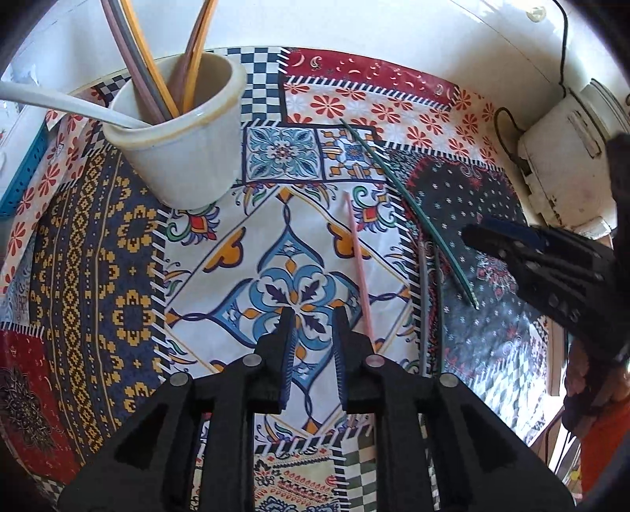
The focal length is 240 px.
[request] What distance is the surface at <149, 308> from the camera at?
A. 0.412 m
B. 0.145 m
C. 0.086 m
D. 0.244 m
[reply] B
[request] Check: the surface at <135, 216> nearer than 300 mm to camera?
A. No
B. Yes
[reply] B
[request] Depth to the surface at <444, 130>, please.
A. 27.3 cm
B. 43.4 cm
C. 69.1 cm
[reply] A
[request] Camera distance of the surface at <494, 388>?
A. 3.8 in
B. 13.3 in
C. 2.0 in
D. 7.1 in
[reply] D
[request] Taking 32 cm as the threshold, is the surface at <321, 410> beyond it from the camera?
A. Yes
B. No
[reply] B
